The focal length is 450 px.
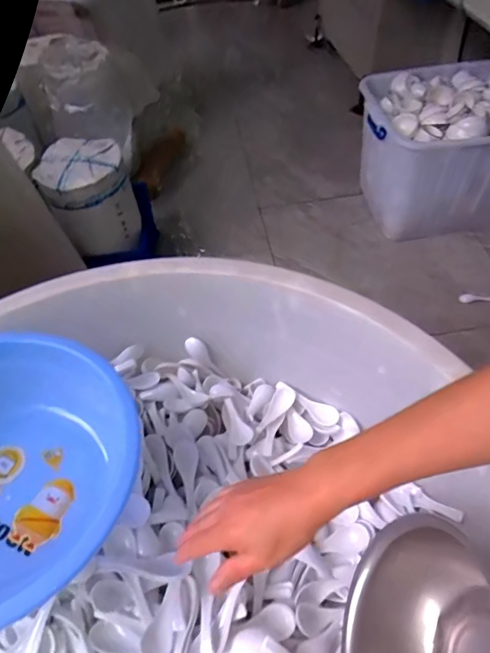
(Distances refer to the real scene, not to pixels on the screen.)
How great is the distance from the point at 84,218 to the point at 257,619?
1.131 meters

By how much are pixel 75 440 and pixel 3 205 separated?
86.6cm

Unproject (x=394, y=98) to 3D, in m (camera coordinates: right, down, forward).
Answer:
(0.496, -0.757, 1.509)

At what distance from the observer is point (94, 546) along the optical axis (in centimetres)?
43.6

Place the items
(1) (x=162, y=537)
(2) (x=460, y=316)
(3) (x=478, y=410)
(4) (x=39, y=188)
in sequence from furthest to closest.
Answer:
(2) (x=460, y=316)
(4) (x=39, y=188)
(1) (x=162, y=537)
(3) (x=478, y=410)

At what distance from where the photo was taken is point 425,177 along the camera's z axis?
1553 mm

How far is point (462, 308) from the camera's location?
4.900ft

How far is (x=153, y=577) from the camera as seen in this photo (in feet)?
1.771

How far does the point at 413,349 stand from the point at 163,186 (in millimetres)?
1607

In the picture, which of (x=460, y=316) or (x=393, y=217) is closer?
(x=460, y=316)

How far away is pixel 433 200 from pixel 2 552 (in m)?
1.692

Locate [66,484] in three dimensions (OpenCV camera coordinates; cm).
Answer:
(-22.2, 19.8, 56.6)

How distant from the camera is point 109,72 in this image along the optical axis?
1.730 meters

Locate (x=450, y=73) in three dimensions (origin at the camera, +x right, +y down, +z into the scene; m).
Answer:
(0.723, -0.888, 1.597)

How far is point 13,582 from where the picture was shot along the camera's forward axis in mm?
493

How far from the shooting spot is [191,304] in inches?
28.08

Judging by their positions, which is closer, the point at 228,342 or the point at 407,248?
the point at 228,342

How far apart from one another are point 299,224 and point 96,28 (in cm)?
113.1

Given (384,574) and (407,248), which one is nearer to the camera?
(384,574)

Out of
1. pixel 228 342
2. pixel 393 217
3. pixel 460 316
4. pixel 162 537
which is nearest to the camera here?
pixel 162 537

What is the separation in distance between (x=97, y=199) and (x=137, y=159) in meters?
0.739

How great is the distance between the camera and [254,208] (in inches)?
76.05

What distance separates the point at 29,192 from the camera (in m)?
1.195
